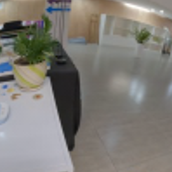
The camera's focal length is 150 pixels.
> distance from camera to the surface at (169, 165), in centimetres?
129.4 cm
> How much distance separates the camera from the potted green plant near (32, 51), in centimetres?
63.4 cm
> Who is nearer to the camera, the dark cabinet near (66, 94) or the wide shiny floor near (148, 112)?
the dark cabinet
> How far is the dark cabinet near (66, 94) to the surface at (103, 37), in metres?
5.457 m
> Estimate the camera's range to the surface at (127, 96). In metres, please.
2.575 m
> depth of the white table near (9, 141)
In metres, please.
0.437 m
